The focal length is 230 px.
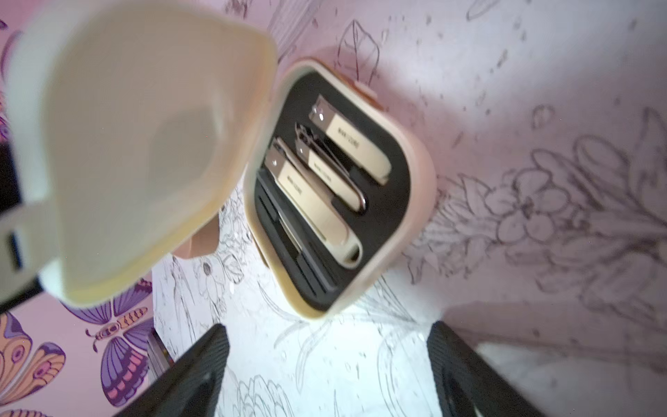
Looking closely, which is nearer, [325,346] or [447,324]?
[447,324]

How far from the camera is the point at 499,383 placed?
0.065m

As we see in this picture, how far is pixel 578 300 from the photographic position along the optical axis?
68mm

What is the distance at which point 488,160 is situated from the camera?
82 mm

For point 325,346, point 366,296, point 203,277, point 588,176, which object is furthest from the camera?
point 203,277

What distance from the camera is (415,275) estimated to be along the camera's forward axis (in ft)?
0.330

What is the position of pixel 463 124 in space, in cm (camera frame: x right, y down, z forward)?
(5.0, -2.7, 8.7)

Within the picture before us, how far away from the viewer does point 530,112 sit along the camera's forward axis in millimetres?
74

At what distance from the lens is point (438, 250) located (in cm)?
9.4

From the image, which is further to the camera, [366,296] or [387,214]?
[366,296]

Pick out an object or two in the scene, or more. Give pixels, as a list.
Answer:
- cream case [420, 187]

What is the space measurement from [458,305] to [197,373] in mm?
94

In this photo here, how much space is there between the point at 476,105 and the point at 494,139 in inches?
0.52

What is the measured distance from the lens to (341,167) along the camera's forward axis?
0.363ft

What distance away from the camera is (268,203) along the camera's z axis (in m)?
0.148

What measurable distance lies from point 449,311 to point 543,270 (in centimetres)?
3.4

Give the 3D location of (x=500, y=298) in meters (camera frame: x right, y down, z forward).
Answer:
(0.060, 0.031, 0.081)
